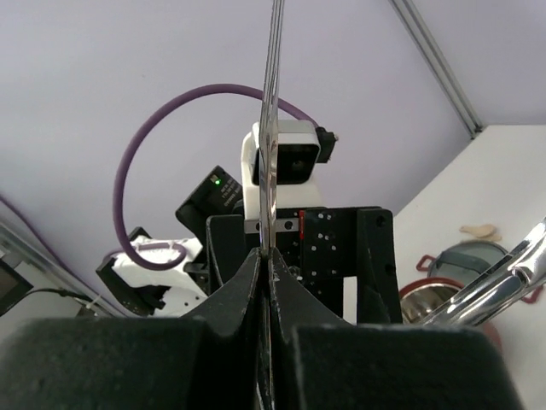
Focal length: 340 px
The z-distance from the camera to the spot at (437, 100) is 35.1 inches.
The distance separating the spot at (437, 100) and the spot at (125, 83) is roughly 30.6 inches.
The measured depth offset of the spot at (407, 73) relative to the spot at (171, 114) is 4.8 inches.
